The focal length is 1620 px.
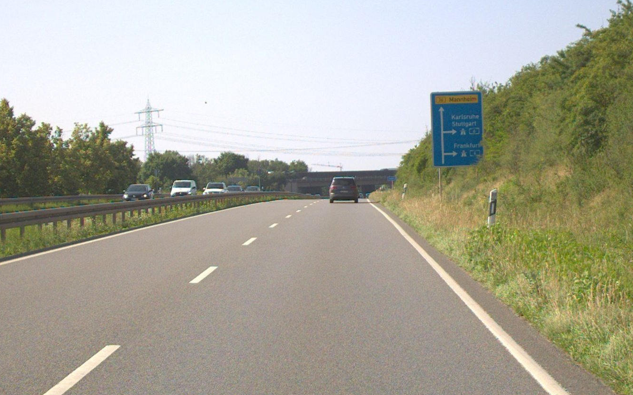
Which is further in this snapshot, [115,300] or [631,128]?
[631,128]

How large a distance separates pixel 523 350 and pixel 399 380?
2423 millimetres

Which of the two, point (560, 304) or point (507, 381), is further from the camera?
point (560, 304)

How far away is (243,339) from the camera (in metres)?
14.7

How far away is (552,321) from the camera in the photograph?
16.0 meters

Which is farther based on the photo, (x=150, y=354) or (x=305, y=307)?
(x=305, y=307)

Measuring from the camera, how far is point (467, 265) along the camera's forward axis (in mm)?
26153

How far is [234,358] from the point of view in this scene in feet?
43.6

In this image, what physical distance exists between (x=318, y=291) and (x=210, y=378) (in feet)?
27.6

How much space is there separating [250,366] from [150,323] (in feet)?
12.4

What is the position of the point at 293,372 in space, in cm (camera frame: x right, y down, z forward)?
(-17, 132, 1229)

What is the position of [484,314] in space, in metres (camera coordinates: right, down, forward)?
(1.82, 1.26, 17.49)

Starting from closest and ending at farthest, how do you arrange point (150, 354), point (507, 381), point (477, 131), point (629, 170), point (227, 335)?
point (507, 381), point (150, 354), point (227, 335), point (629, 170), point (477, 131)

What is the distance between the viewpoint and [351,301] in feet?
62.8

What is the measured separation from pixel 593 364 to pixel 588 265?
6519 mm

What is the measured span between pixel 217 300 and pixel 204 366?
20.7 ft

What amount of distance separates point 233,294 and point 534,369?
25.1 ft

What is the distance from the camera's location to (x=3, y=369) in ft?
40.7

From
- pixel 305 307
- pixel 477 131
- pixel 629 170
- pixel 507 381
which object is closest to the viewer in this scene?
pixel 507 381

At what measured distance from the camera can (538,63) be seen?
64190 millimetres

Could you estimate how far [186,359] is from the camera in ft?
43.2

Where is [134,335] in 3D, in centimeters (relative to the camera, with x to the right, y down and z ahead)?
(-167, 126, 1494)

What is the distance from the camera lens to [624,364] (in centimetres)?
1229
